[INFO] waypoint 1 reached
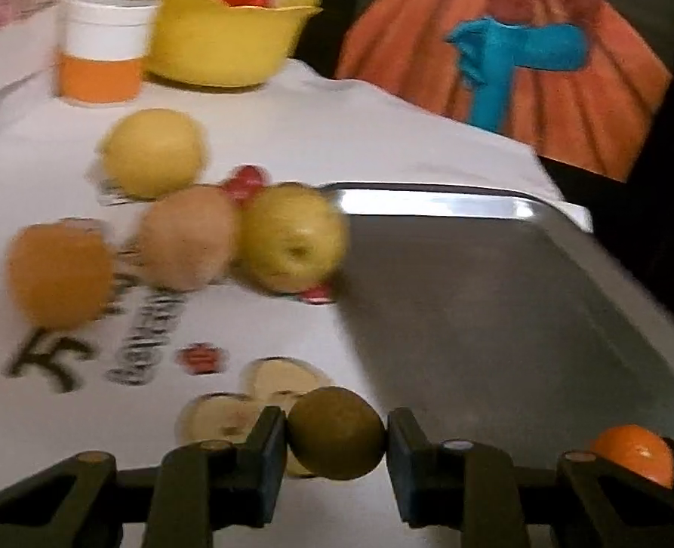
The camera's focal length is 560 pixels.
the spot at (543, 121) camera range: 37.3 inches
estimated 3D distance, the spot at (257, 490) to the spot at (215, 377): 4.9 inches
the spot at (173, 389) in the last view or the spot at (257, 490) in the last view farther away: The spot at (173, 389) in the last view
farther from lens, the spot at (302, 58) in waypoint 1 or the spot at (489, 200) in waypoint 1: The spot at (302, 58) in waypoint 1
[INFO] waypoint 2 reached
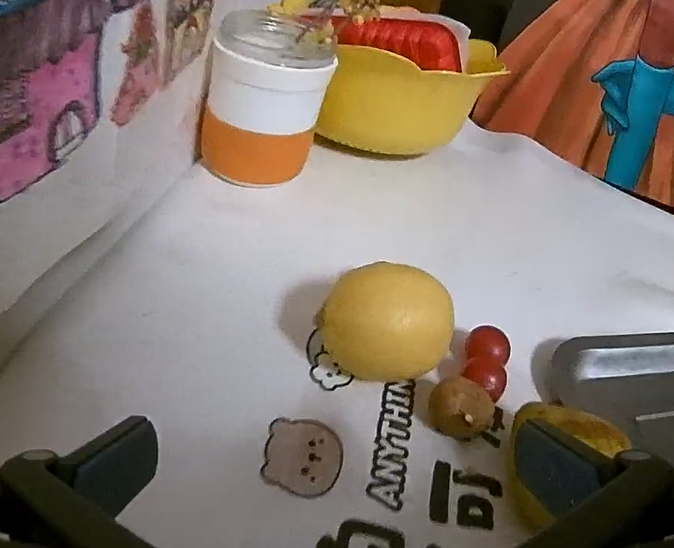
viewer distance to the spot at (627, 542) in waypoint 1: 2.5 inches
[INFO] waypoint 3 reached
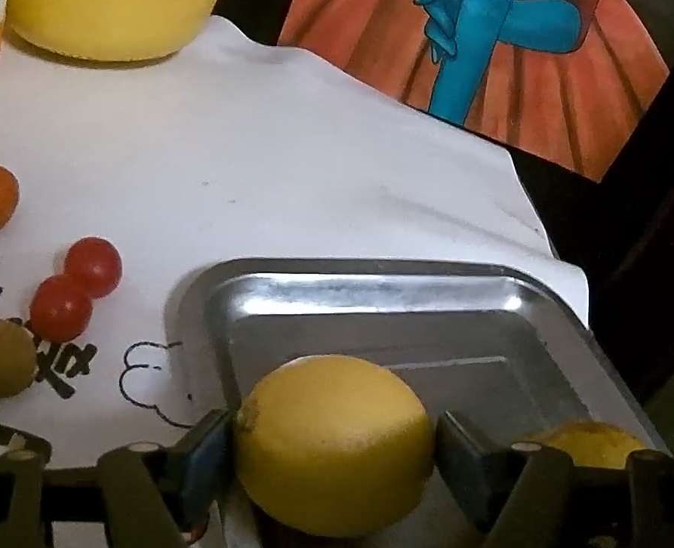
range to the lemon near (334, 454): 5.1 inches
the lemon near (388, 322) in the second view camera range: 9.3 inches
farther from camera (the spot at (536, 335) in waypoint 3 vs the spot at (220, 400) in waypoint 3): The spot at (536, 335) in waypoint 3
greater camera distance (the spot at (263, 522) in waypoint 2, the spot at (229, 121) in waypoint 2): The spot at (229, 121) in waypoint 2
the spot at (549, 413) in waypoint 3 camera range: 9.6 inches
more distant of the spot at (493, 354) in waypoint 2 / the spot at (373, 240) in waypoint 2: The spot at (373, 240) in waypoint 2
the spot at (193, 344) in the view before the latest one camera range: 10.0 inches
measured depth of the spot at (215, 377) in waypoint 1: 8.6 inches
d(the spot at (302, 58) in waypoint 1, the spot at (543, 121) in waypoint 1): 17.5 inches
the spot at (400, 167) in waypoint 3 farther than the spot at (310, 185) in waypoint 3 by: 2.8 inches
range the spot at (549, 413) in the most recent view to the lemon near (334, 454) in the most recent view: 6.1 inches
